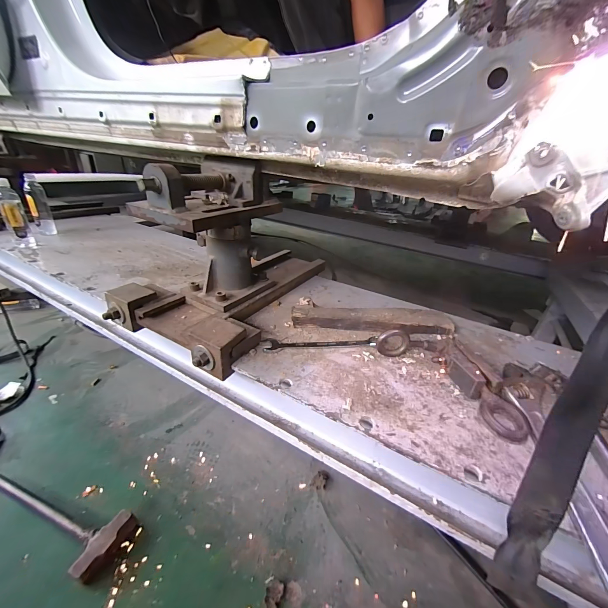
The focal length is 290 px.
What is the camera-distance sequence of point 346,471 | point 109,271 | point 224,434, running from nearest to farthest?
point 346,471, point 109,271, point 224,434

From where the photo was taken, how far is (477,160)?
1.192 feet

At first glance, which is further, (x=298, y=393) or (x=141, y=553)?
(x=141, y=553)

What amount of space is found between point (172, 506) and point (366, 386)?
2.339 ft

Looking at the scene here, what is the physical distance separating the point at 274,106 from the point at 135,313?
49.5cm

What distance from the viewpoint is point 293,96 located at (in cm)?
44.5

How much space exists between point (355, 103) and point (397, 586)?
1.02 metres

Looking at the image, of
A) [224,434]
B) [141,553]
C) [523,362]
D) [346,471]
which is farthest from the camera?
[224,434]

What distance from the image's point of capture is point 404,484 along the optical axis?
0.48m

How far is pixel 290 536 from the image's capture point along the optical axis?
76.8 cm

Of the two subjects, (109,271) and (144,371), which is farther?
(144,371)

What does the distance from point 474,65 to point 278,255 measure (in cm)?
77.5

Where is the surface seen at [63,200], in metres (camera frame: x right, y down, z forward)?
(-1.530, -0.658, 1.821)

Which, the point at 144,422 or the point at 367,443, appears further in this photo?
the point at 144,422

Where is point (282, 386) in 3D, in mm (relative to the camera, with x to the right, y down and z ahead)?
(-38, 144, 497)

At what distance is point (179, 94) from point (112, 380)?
3.874 feet

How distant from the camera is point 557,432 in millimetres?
324

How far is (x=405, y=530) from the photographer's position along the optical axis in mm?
811

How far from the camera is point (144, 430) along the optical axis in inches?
41.11

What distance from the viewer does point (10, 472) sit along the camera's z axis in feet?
2.92

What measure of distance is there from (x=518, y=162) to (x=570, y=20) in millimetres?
133

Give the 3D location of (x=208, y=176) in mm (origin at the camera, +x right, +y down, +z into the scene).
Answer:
(-190, -254, 569)

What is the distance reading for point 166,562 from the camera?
0.70 m
